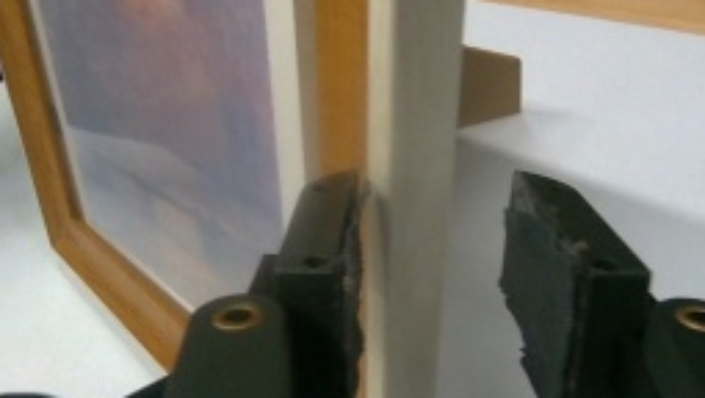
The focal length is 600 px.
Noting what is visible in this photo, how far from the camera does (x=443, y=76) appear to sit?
9.8cm

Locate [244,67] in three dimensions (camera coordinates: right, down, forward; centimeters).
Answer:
(-2.6, -3.2, 14.8)

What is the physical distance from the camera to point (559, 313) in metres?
0.077

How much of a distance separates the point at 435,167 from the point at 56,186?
9.24 inches

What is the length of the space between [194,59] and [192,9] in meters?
0.014

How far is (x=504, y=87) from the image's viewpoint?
297 mm

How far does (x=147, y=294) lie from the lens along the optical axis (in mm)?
247

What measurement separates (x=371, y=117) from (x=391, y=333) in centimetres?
3.8

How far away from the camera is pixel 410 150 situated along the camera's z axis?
0.320 ft

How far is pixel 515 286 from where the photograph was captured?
0.310 feet

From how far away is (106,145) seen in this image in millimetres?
238

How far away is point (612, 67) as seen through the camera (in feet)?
1.004

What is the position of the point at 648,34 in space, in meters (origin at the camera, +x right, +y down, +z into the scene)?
(0.160, -0.089, 0.317)

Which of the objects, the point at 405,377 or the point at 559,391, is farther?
the point at 405,377

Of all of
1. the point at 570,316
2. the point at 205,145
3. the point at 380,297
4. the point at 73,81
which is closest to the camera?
the point at 570,316

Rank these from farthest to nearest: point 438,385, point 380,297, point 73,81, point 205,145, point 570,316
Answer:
point 73,81, point 438,385, point 205,145, point 380,297, point 570,316

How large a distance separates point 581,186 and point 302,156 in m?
0.164

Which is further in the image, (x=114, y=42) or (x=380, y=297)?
(x=114, y=42)

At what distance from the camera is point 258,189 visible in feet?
0.542

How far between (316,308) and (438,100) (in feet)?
0.144

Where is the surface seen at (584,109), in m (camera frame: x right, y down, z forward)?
(0.114, -0.044, 0.291)

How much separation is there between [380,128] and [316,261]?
0.030 meters

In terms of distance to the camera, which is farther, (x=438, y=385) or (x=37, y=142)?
(x=37, y=142)
